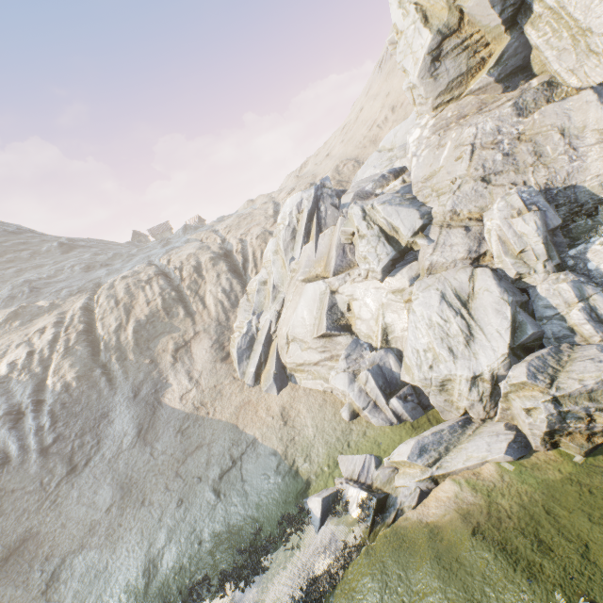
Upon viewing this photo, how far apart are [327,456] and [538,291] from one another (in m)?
11.9

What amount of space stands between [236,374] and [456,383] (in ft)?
50.0

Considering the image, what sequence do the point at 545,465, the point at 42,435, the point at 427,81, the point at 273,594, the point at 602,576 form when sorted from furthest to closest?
the point at 42,435 → the point at 427,81 → the point at 273,594 → the point at 545,465 → the point at 602,576

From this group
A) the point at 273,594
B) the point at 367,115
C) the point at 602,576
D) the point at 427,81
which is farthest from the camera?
the point at 367,115

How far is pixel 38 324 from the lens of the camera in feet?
116

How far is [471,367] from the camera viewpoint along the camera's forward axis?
39.8ft

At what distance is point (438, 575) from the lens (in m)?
8.08

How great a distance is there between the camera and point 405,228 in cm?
1728

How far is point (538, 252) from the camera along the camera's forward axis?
12.5 metres

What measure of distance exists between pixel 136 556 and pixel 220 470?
4.81 meters

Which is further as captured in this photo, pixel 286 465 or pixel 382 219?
pixel 382 219

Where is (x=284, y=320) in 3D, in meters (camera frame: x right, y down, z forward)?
(-1.29, 1.43, 22.25)

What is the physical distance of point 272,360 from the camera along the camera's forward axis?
21.6 metres

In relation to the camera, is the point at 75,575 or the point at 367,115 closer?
the point at 75,575

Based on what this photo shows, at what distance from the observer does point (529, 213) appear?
1260 cm

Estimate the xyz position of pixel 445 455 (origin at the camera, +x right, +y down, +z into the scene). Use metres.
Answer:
(5.51, 5.91, 11.56)

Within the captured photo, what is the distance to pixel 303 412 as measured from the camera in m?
17.6

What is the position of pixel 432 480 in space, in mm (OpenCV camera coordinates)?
(4846, 6618, 11117)

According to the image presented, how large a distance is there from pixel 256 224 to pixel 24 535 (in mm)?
35365

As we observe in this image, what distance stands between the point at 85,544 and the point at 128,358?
14.3 m

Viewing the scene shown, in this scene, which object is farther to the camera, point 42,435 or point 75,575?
point 42,435

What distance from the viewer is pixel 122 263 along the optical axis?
54094 mm

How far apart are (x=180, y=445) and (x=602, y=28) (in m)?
29.2
